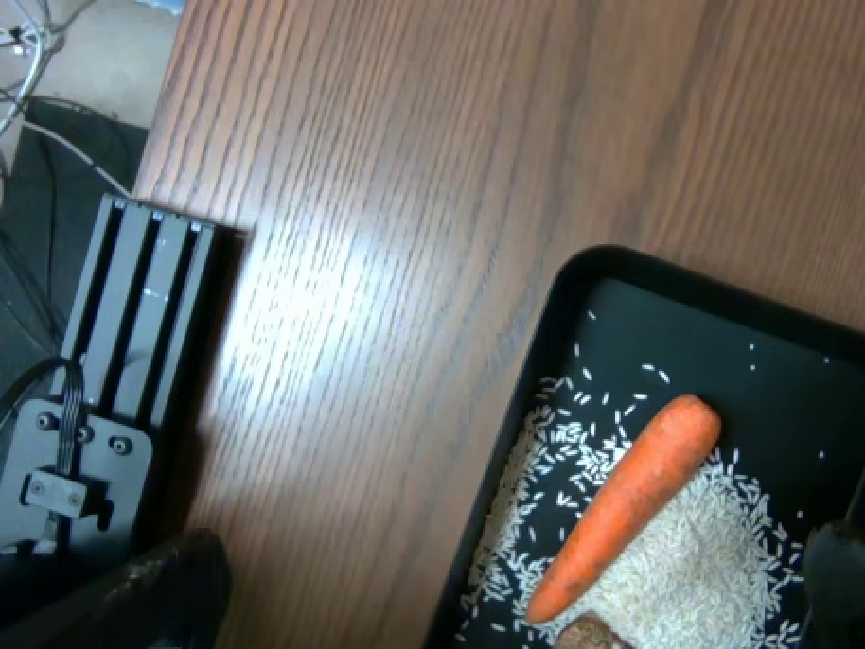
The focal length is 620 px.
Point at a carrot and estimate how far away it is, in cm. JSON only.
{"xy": [657, 466], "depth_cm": 28.0}
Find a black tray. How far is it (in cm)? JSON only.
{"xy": [843, 409], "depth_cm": 29.8}
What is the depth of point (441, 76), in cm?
30.6
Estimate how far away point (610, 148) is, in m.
0.30
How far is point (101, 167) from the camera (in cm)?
110.9
